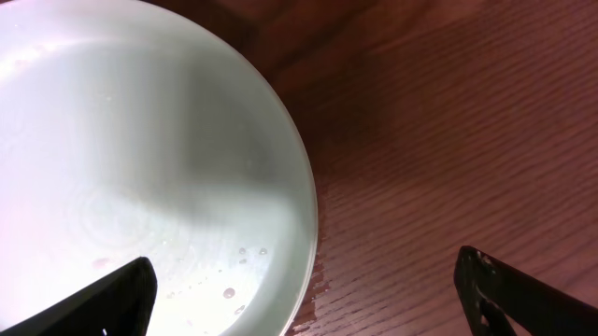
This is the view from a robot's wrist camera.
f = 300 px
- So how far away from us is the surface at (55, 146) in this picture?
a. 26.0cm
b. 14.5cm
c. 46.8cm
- b. 14.5cm
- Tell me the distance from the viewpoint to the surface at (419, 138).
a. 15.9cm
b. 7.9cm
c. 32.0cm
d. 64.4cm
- a. 15.9cm
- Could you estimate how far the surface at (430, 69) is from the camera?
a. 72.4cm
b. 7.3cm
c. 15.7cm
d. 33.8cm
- c. 15.7cm
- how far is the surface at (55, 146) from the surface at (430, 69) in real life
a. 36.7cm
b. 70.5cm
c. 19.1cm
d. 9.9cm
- c. 19.1cm
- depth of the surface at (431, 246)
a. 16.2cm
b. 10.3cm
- a. 16.2cm
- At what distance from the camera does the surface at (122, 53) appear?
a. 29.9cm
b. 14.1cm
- b. 14.1cm
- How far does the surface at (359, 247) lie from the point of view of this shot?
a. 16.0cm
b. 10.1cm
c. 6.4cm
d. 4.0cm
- a. 16.0cm
